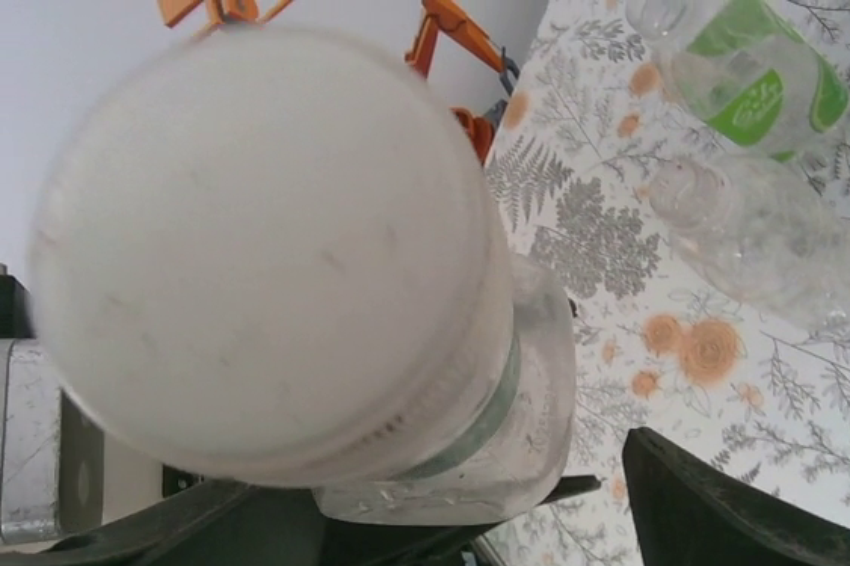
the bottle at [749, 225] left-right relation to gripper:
Right.
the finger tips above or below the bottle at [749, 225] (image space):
Below.
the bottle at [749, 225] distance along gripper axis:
13.1 centimeters.
